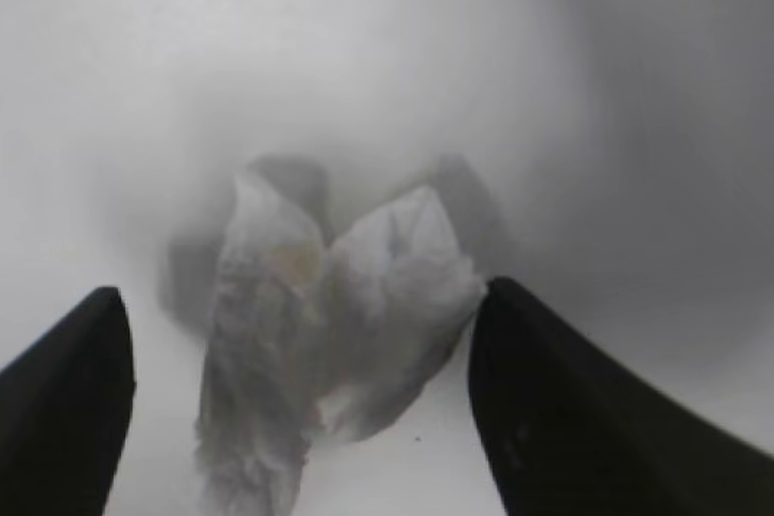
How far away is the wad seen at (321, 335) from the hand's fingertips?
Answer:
0.3 centimeters
